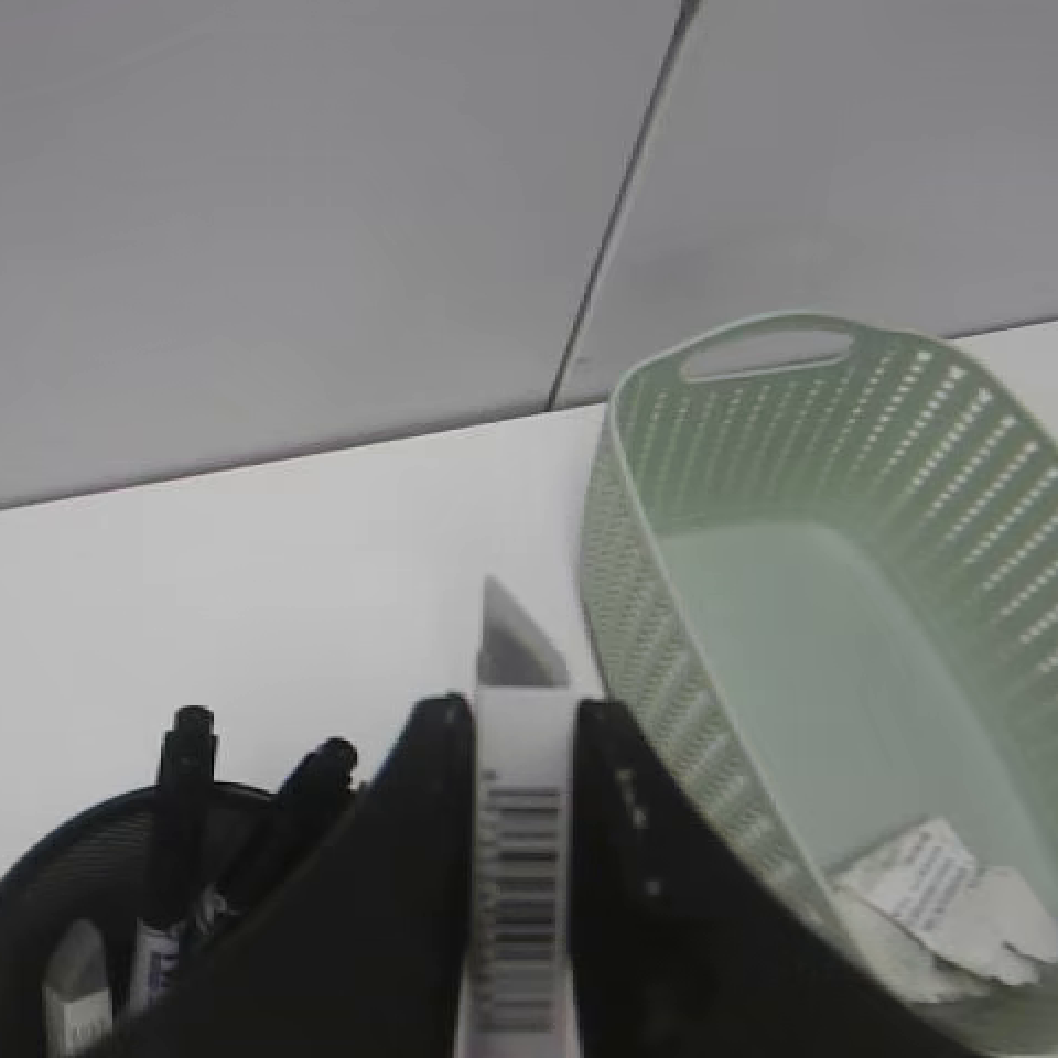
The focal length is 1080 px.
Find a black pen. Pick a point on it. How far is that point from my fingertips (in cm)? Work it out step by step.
Where the fingertips would meet: at (516, 776), depth ≈ 12.0 cm
Black pen: at (316, 794), depth ≈ 20.8 cm
Ahead = object depth − fingertip depth = 20.8 − 12.0 = 8.8 cm
Right of the fingertips ≈ -3.7 cm
Down from the fingertips ≈ 2.7 cm
Distance = √(ahead² + right² + down²) = √(8.8² + (-3.7)² + 2.7²) = 9.9 cm
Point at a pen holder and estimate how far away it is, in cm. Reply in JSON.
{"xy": [82, 871], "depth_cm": 21.4}
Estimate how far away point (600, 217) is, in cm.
35.1
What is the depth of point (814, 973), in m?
0.069
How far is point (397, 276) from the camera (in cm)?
34.0
